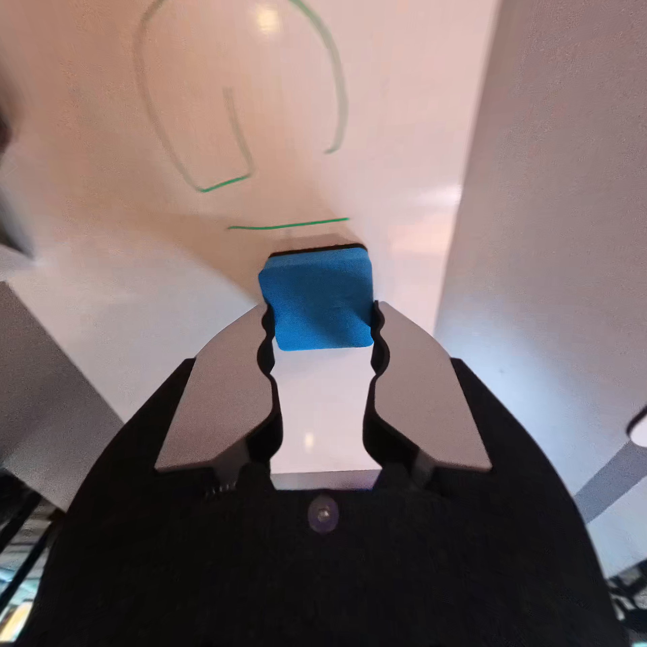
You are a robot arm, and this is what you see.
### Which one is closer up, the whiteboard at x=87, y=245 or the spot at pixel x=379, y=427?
The spot at pixel x=379, y=427, by the look of it.

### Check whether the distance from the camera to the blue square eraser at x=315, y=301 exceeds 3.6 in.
Yes

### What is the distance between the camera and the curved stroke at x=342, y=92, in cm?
About 10.0 cm from the camera.

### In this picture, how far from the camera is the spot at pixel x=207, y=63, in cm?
Around 9.6 cm.

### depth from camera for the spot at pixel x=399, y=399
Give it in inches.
It's about 3.0 in away.

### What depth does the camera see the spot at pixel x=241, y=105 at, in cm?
About 10.3 cm from the camera.

